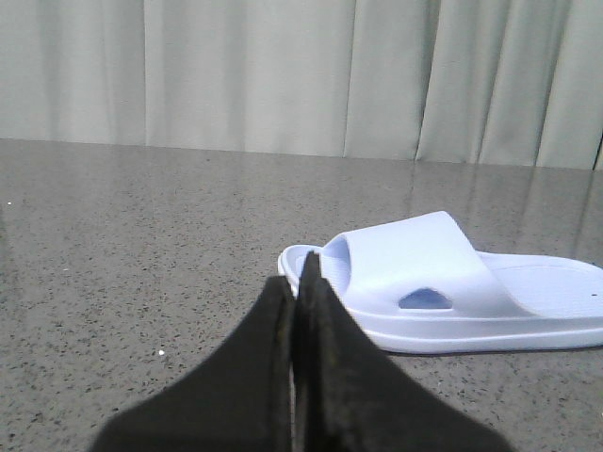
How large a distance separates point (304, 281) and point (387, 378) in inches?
1.76

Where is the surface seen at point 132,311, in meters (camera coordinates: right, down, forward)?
(-0.110, 0.069, 0.302)

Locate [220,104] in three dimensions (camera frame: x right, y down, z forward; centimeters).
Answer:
(-12.9, -15.6, 72.3)

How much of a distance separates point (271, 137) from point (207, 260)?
396 millimetres

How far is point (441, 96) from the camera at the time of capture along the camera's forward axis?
2.313ft

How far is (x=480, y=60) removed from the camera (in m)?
0.69

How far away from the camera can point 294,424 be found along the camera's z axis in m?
0.10

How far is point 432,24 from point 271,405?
0.71 meters

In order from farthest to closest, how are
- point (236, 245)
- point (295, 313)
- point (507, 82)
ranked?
point (507, 82)
point (236, 245)
point (295, 313)

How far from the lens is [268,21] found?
26.75 inches

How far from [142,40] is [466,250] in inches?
23.18

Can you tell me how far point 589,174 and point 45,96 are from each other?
852mm

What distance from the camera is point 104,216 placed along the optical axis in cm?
45.6

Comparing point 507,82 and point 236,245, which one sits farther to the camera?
point 507,82

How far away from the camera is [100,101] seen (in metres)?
0.72

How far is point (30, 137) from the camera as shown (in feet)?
2.43

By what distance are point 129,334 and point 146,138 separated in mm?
518

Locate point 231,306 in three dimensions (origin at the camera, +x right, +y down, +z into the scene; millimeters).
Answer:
(-48, 69, 313)

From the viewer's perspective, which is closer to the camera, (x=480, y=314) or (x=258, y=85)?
(x=480, y=314)

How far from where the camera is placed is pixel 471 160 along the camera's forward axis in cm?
75.2

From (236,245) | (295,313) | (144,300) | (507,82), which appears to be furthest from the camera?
(507,82)

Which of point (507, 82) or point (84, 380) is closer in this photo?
point (84, 380)

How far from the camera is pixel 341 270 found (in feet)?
1.10
